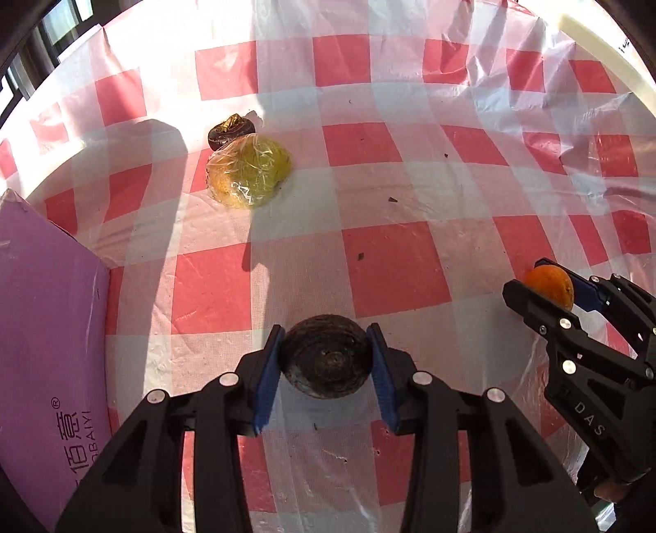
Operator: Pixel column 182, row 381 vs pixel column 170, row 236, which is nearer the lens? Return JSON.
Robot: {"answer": "pixel column 182, row 381"}
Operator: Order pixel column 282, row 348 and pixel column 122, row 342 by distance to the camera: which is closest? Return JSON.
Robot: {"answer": "pixel column 282, row 348"}
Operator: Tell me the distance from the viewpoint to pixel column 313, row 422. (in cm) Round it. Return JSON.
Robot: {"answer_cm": 12}
